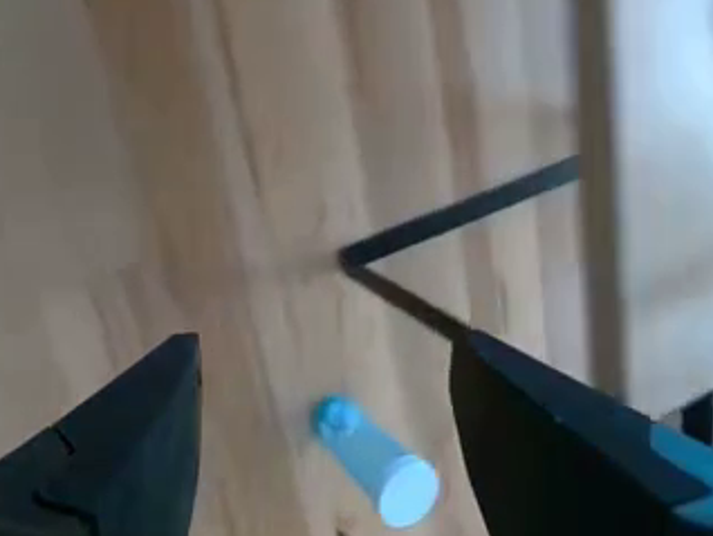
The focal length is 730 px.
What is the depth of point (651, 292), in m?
0.166
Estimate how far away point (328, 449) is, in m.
0.329
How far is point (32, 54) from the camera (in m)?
0.236
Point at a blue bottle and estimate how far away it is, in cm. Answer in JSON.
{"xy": [371, 458], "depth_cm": 28.0}
